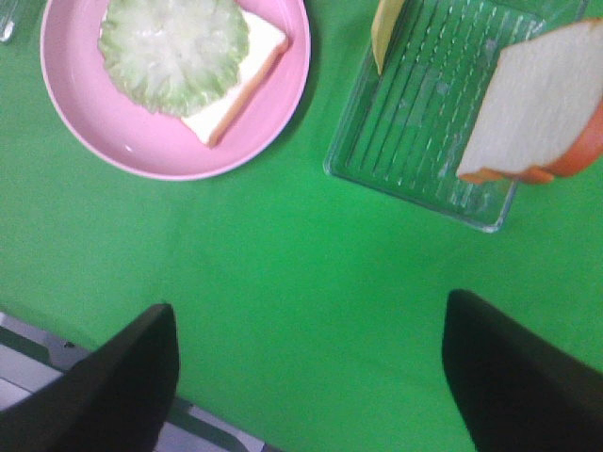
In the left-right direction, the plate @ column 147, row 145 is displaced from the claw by 12 cm to the left.
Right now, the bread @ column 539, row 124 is 23 cm from the gripper tips.
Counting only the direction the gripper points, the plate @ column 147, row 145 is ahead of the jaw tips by 28 cm.
